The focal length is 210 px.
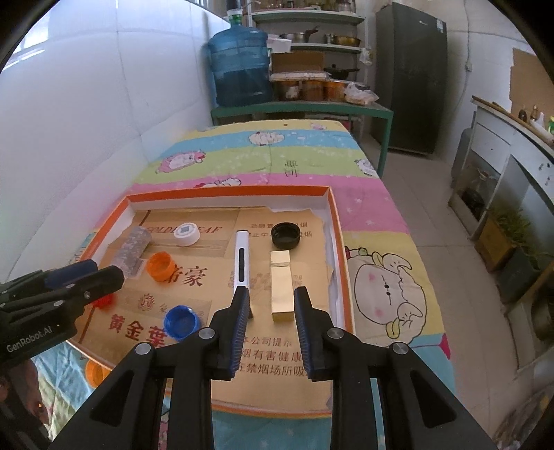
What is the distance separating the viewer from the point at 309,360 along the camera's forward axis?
0.07 metres

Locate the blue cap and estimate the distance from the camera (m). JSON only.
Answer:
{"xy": [182, 322], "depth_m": 0.160}

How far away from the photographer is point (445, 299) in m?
0.66

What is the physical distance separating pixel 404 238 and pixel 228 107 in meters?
0.91

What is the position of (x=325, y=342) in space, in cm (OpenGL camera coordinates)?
(2.0, -4.0, -7.3)

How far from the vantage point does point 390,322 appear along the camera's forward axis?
0.504ft

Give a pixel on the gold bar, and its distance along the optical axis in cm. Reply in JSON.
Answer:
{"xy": [282, 284], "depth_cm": 16.9}

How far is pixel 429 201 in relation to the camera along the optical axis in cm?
111.7

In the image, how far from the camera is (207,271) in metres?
0.20

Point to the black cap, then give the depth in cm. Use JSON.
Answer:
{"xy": [286, 235], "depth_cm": 22.2}

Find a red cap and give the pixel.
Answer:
(104, 301)

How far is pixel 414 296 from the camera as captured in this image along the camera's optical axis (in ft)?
0.55

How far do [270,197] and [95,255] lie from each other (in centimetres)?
24.8

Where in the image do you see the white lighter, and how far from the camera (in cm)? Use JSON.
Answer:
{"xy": [241, 259], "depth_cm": 17.7}

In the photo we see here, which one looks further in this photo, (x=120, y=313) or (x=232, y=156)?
(x=232, y=156)

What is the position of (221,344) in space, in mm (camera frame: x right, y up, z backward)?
(-20, -42, -74)

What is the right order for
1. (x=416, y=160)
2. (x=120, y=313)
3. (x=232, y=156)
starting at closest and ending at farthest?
(x=120, y=313) < (x=232, y=156) < (x=416, y=160)

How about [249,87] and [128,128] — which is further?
[249,87]

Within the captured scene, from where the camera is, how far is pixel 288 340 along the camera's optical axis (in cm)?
15.3

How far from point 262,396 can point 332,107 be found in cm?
94.4

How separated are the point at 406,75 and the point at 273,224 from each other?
1913 millimetres

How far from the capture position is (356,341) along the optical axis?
7.1cm
